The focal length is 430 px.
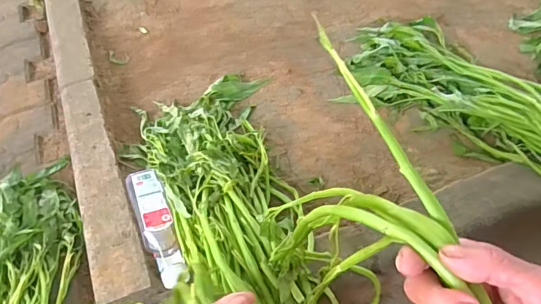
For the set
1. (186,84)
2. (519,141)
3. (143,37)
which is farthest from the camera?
(143,37)

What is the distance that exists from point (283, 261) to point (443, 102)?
489 millimetres

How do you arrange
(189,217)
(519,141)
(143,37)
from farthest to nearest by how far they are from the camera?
(143,37)
(519,141)
(189,217)

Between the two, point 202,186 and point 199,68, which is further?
point 199,68

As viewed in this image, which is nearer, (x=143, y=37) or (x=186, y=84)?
(x=186, y=84)

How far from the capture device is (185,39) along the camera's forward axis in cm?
103.9

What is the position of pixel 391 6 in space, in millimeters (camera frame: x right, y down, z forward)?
(289, -346, 1057)

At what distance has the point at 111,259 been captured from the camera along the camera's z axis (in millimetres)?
649

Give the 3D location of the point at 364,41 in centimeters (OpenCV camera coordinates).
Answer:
(20.6, -24.5, 97.5)

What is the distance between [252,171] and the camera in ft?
2.52

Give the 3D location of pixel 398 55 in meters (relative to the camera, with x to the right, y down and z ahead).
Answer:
(0.263, -0.199, 0.911)

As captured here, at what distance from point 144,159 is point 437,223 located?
63.5cm

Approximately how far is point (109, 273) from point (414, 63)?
0.70m

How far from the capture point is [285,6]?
110.4cm

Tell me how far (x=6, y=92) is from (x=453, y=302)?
99.5 centimetres

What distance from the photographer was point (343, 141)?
82.0 cm

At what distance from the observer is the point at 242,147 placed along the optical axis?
2.558 feet

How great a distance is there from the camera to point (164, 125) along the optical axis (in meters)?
0.83

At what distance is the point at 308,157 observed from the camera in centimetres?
79.6

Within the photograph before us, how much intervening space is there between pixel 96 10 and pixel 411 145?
0.84 m

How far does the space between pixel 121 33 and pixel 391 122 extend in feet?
2.22

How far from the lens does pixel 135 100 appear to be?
3.016ft
